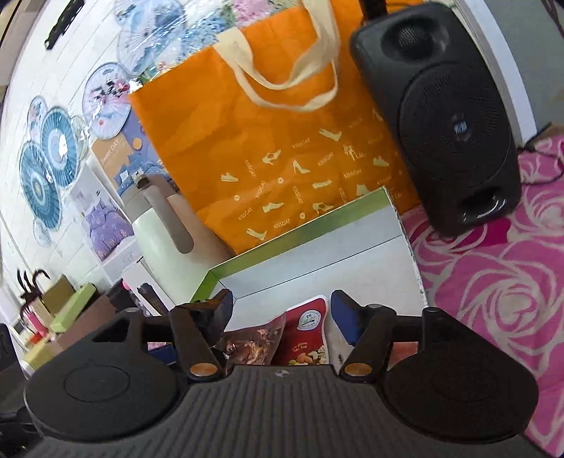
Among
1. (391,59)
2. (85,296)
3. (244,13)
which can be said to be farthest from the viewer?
(85,296)

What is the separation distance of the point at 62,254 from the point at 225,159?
0.782m

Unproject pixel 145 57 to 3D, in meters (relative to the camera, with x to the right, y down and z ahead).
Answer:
(-0.245, -0.303, 0.342)

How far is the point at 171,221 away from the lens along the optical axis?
33.3 centimetres

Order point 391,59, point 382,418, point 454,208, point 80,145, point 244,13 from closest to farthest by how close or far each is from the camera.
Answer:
1. point 382,418
2. point 391,59
3. point 454,208
4. point 244,13
5. point 80,145

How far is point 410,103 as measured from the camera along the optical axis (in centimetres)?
18.8

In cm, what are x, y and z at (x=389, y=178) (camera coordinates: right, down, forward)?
(13.9, -6.7, 32.1)

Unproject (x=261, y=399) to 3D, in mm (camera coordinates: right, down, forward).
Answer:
(-5, 36, 46)

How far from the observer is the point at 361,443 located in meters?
0.034

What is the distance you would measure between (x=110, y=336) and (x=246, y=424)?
0.173 ft

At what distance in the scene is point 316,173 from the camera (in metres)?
0.323

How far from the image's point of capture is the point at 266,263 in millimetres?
352

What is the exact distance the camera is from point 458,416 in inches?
1.36

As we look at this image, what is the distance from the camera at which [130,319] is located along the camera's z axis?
0.074 m

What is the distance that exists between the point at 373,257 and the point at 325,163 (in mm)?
129

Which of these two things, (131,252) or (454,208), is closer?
(454,208)

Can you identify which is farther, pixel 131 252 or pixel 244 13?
pixel 131 252

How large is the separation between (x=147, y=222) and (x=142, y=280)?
15.7cm

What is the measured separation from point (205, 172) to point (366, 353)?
1.037 feet

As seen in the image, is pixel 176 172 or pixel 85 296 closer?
pixel 176 172

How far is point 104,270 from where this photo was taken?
58.9cm

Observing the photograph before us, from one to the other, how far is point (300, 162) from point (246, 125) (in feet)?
0.272

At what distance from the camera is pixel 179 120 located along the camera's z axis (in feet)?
0.949
